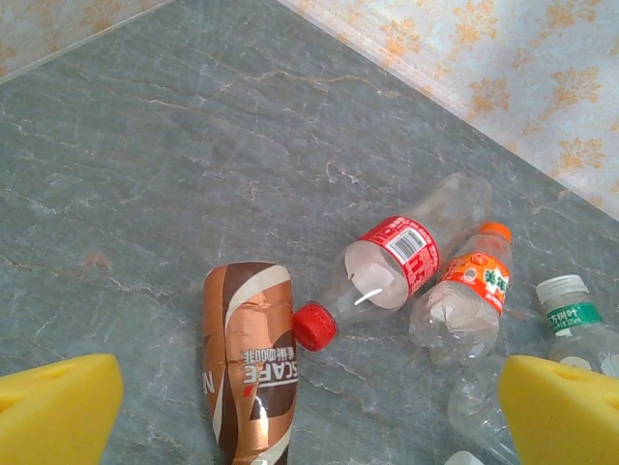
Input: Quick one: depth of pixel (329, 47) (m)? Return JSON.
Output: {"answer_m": 0.505}
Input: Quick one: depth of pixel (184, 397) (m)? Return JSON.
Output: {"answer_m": 0.245}
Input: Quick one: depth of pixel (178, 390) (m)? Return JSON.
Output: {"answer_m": 0.246}
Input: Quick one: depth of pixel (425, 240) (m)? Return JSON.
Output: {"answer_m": 0.298}
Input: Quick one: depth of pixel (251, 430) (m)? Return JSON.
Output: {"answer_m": 0.207}
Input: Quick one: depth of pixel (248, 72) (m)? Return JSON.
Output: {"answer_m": 0.428}
